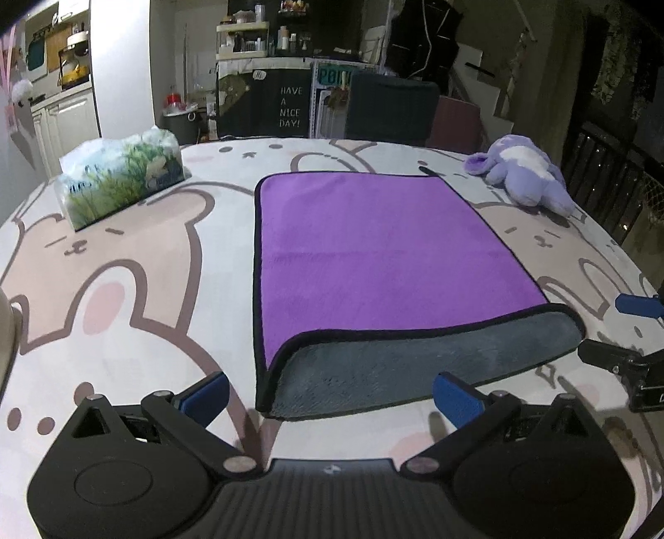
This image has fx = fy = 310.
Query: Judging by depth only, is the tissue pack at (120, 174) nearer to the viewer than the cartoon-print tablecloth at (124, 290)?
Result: no
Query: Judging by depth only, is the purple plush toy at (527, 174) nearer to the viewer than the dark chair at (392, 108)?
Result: yes
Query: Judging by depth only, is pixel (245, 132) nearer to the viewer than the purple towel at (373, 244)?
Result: no
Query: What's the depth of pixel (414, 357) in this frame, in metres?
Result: about 0.193 m
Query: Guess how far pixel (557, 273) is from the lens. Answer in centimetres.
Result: about 32.6 cm
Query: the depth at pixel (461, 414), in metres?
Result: about 0.113 m
